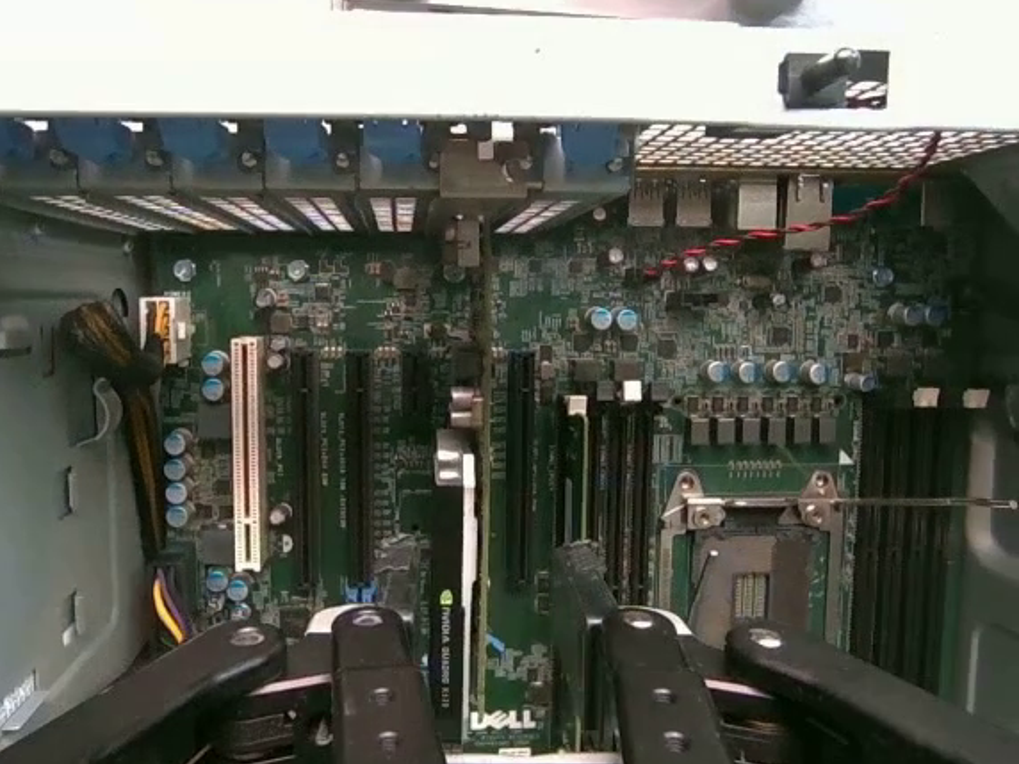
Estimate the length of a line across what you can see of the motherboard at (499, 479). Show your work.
True size: about 27.4 cm
Edges: (168, 498), (864, 459)
Size in the image = sqrt((864 - 168)^2 + (498 - 459)^2) = 697 px
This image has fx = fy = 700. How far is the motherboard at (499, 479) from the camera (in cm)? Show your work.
Depth = focal length * true size / size in the image = 700 * 27.4 / 697 = 27.5 cm
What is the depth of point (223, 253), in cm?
26.2
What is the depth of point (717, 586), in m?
0.281
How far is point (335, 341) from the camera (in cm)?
26.7
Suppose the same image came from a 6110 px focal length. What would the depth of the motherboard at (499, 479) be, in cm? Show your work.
Depth = focal length * true size / size in the image = 6110 * 27.4 / 697 = 240.2 cm
